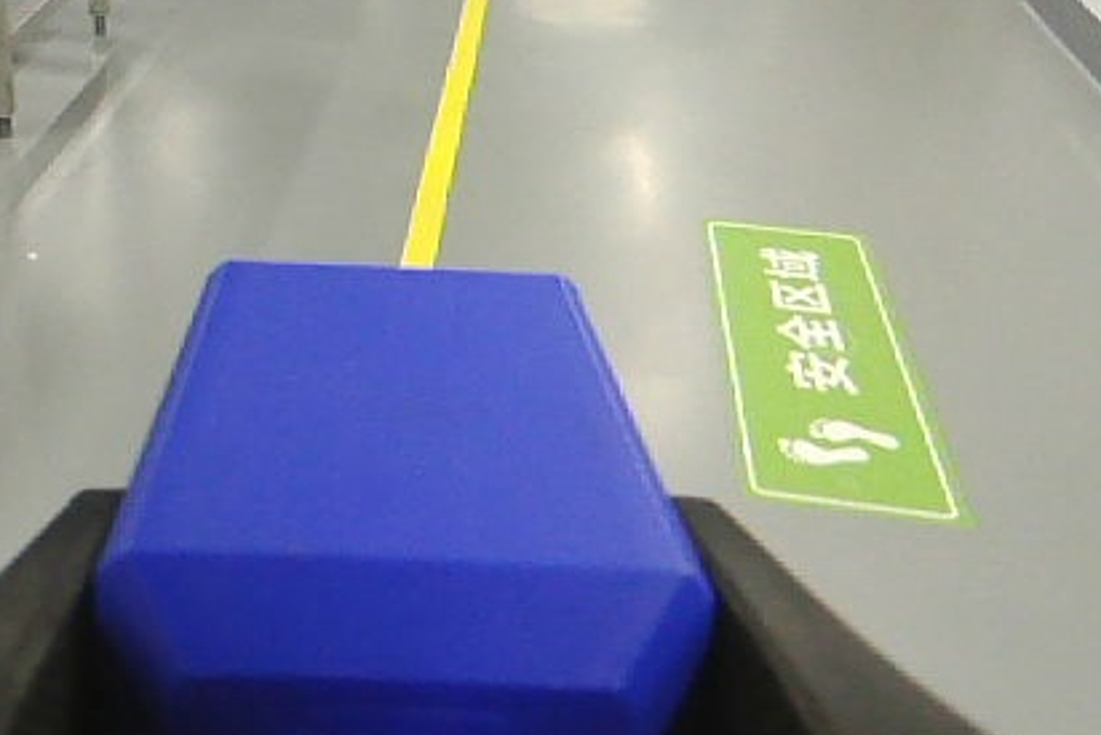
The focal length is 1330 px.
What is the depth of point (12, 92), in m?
2.456
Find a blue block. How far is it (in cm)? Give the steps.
Pixel: (407, 583)
Edges: (97, 603), (690, 547)
Size in pixels = √((690 - 97)² + (603 - 547)²) = 596 px
True size ≈ 4.5 cm
Distance = focal length × true size / size in pixels = 1330 × 4.5 / 596 = 10.0 cm
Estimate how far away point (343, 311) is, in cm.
14.9
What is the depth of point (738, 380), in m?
1.938
